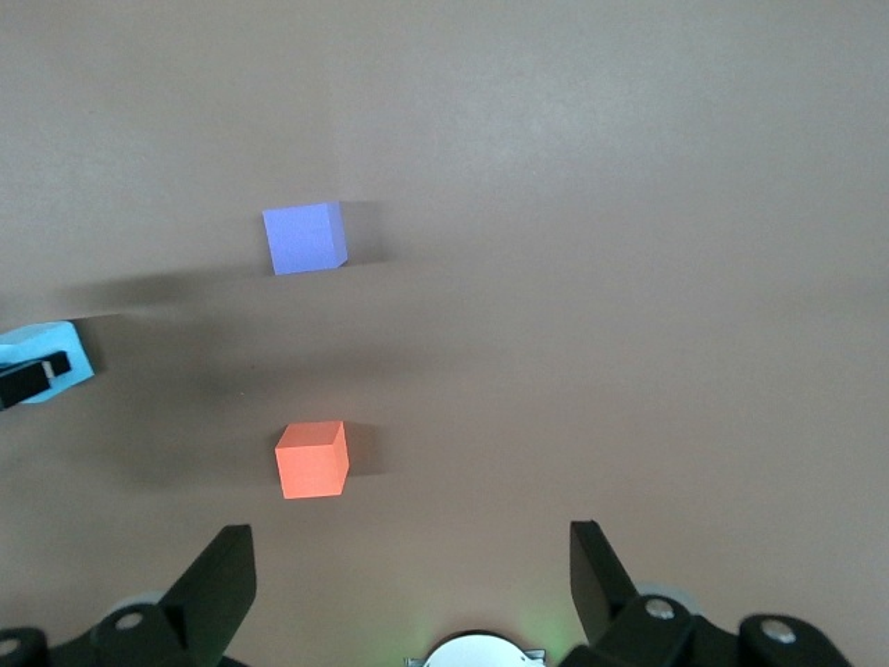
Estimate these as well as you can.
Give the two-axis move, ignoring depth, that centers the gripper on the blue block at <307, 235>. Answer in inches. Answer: 4.5 inches to the left; 4.4 inches up
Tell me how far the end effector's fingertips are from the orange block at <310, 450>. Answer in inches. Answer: about 16.6 inches
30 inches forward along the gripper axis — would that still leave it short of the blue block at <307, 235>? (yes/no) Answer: no
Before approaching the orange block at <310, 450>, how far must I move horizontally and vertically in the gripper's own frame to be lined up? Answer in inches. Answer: 5.1 inches to the left; 4.1 inches down
